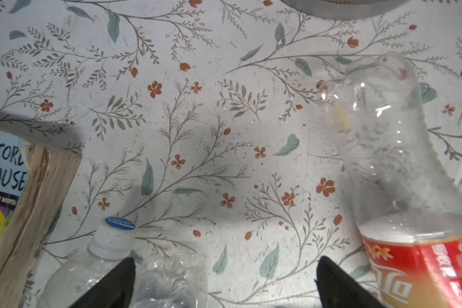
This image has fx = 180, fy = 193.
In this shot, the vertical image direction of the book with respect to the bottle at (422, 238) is up.
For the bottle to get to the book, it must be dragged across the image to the left.
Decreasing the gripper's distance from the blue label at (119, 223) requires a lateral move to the left.
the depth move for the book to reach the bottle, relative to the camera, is closer
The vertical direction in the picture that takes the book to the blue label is down.
